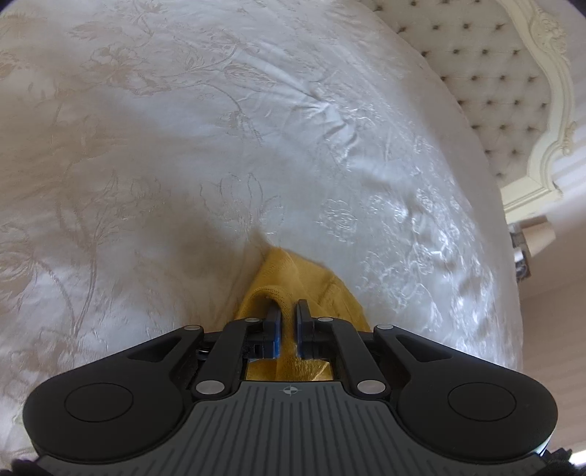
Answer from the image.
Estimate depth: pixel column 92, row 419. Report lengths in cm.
3.9 centimetres from the camera.

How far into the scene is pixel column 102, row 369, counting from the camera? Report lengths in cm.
Maybe 5.7 centimetres.

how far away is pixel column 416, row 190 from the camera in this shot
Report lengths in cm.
Its depth is about 43.4 centimetres.

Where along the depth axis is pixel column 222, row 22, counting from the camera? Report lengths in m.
I'd say 0.254 metres.

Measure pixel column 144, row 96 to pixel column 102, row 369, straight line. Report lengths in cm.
It's about 19.1 centimetres.

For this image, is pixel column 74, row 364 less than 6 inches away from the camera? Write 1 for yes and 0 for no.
1

